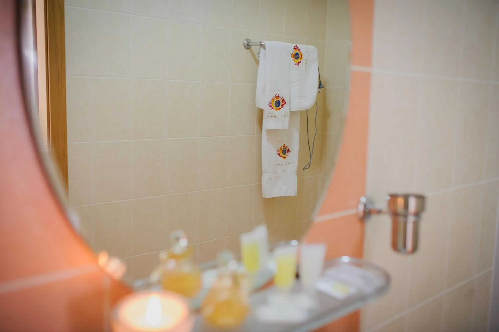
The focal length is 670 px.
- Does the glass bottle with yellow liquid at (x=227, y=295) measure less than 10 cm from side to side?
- Yes
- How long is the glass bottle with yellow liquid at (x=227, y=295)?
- 11.5 cm
